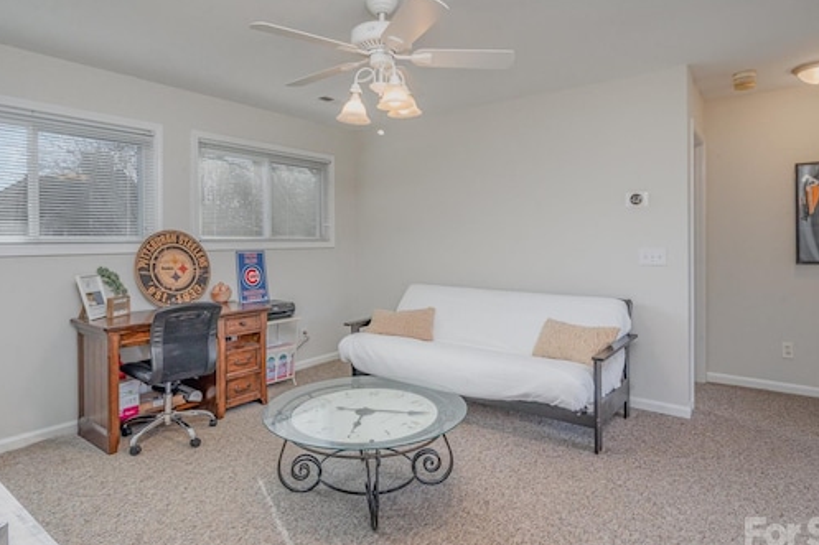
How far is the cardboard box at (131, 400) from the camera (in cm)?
317.0
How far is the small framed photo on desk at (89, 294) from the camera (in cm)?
317.0
